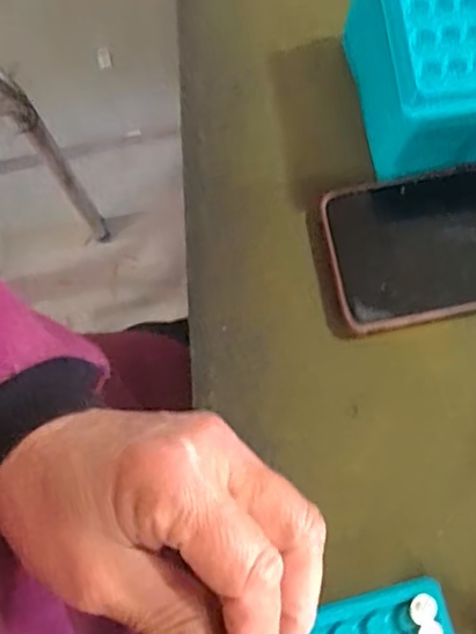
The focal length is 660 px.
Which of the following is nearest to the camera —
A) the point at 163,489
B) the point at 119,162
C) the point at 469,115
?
the point at 163,489

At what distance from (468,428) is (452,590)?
80mm

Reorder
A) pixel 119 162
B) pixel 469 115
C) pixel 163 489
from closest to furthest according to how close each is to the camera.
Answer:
pixel 163 489 → pixel 469 115 → pixel 119 162

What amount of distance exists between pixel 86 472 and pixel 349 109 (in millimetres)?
249

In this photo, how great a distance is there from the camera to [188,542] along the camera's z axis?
0.206m

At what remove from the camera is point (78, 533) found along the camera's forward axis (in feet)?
0.708

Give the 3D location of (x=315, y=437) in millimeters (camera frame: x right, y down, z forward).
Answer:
(40, 62, 328)

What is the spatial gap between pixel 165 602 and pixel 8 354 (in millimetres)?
111

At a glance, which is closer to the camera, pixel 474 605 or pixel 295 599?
pixel 295 599

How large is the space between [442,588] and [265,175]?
0.236 meters

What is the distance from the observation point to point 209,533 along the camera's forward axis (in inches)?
8.06

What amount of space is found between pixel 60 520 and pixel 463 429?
0.203 m

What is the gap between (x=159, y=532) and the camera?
207 mm

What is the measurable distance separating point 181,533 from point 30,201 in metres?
1.052

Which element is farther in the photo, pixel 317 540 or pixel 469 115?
pixel 469 115

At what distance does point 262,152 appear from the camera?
0.372 meters

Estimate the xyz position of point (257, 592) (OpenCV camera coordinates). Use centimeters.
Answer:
(0.7, 8.9, 20.5)

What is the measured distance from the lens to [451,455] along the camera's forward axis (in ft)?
1.051

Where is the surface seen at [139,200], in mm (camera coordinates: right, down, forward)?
(-158, -190, 1141)

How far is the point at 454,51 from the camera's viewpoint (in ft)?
0.979

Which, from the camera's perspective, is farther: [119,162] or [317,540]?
[119,162]

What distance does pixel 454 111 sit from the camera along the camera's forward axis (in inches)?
11.63

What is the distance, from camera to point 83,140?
119.3 centimetres
